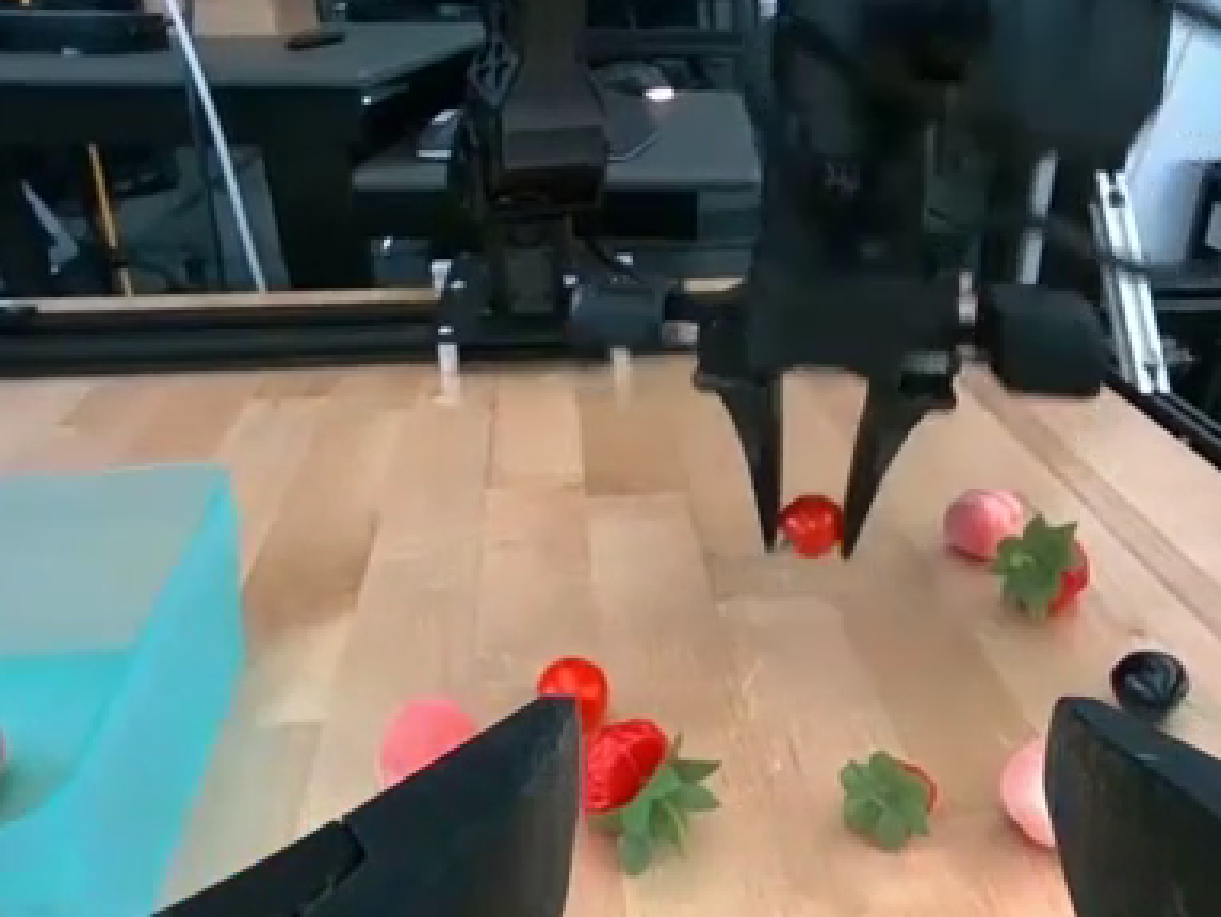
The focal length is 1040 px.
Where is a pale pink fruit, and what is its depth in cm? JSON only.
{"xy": [989, 516], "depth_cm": 43.9}
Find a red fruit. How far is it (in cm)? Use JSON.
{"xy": [813, 519], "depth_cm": 39.5}
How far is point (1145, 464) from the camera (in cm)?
54.2
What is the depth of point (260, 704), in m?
0.351
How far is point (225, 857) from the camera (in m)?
0.289
